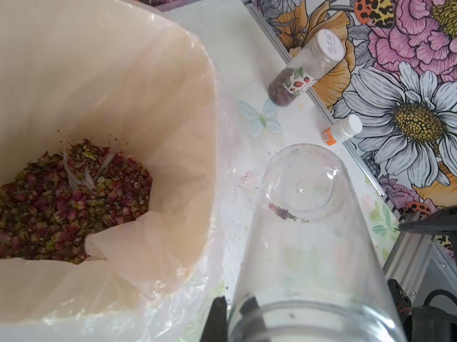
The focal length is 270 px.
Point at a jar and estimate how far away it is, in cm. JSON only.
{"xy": [321, 55], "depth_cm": 48.1}
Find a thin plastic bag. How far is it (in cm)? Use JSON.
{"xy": [12, 63], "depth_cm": 23.0}
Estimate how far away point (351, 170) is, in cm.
65.8
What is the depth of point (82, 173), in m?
0.359
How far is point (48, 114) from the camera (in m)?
0.297
